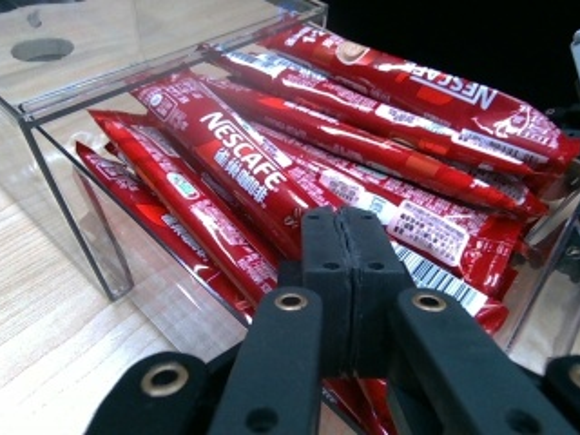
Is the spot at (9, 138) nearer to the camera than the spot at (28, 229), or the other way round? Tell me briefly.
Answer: I'd say the spot at (9, 138).
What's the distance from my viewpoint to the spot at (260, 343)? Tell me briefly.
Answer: The depth is 6.0cm.
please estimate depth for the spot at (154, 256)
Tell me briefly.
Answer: The camera is 13.2cm from the spot at (154, 256).
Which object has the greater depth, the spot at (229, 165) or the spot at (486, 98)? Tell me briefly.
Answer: The spot at (486, 98).
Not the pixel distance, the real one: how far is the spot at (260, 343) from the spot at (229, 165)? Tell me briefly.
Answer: 8.0cm
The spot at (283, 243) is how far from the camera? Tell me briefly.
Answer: Approximately 10.1cm.
